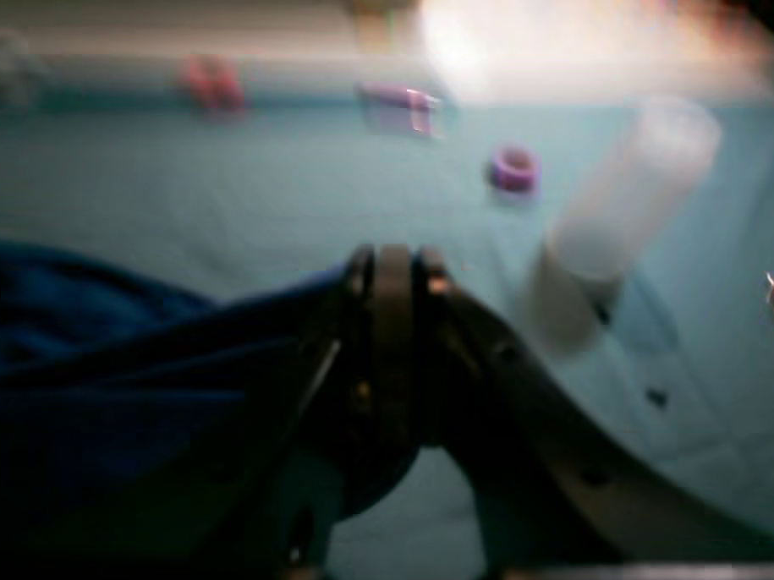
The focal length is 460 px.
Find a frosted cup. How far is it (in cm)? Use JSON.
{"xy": [656, 163], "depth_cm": 32.3}
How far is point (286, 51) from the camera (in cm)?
53.3
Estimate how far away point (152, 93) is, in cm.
45.2
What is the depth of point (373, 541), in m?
0.26
